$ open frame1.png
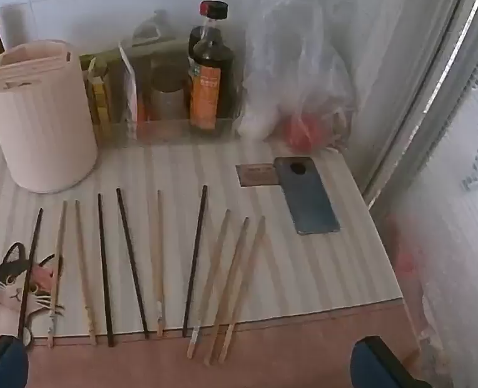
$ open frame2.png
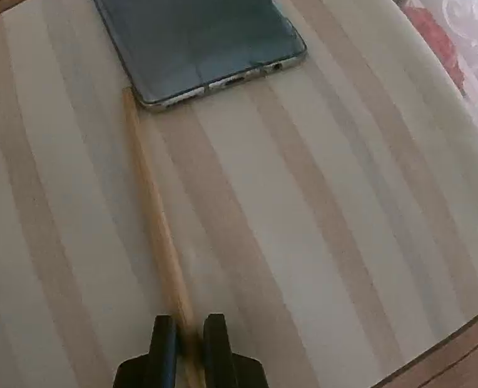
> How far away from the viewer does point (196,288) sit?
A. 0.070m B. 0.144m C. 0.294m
B
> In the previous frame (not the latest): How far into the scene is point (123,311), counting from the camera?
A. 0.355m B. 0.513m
B
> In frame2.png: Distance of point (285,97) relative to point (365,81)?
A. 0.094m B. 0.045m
B
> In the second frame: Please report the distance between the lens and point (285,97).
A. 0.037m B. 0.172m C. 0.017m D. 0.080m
B
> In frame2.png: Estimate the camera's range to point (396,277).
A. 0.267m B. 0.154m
B
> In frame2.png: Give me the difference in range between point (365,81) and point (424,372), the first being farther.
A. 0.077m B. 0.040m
B
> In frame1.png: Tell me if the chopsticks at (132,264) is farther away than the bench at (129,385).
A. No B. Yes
B
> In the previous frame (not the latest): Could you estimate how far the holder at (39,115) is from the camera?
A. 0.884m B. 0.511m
B
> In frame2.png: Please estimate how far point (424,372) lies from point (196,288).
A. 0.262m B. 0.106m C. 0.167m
B
